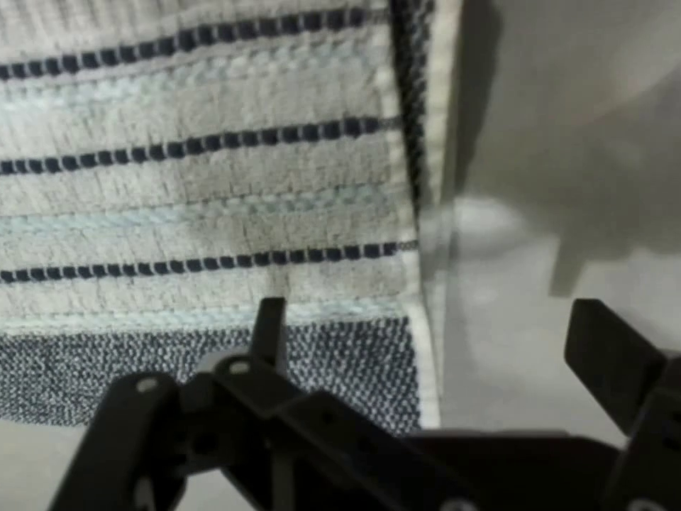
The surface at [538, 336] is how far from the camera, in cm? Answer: About 19.5 centimetres from the camera.
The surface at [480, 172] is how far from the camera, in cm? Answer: About 16.7 centimetres from the camera.
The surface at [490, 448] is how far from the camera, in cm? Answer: About 9.3 centimetres from the camera.
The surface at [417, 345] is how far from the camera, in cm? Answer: About 18.1 centimetres from the camera.
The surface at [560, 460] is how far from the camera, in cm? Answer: About 9.0 centimetres from the camera.
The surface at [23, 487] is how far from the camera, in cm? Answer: About 29.2 centimetres from the camera.
